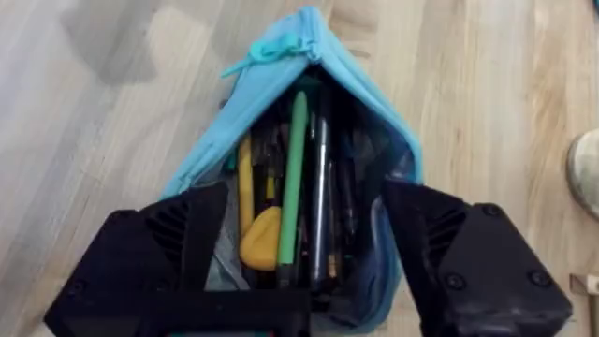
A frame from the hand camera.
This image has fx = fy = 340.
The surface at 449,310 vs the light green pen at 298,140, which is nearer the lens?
The surface at 449,310, it seems.
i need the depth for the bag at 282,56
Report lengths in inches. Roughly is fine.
About 8in.
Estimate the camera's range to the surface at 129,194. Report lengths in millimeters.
237mm from the camera.
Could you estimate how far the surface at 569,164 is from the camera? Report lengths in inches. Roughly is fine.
It's about 14in away.
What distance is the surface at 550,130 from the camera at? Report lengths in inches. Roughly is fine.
Roughly 14in from the viewpoint.
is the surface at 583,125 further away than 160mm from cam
yes
